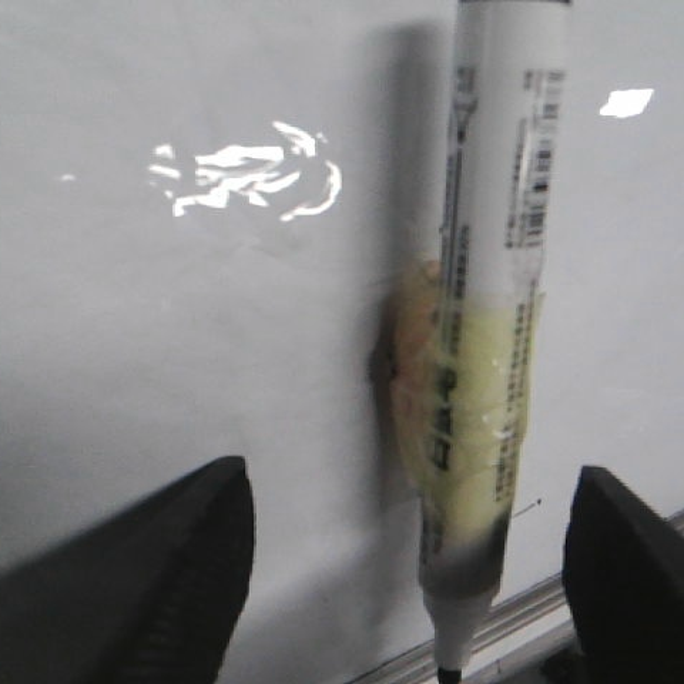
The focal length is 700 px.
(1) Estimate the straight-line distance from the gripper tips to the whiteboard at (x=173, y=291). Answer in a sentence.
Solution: The whiteboard sits 5.2 centimeters from the gripper's fingertips.
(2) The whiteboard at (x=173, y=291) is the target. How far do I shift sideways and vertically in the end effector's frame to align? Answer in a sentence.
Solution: The alignment correction needed for the whiteboard at (x=173, y=291) in the gripper's own frame is 3.6 centimeters left and 3.7 centimeters up.
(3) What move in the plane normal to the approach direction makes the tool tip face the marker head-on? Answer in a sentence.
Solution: Pointing the fingers straight at the marker calls for a shift of 0.9 centimeters right and 2.6 centimeters up.
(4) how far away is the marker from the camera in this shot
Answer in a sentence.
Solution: The distance between the lens and the marker is 10.3 centimeters.
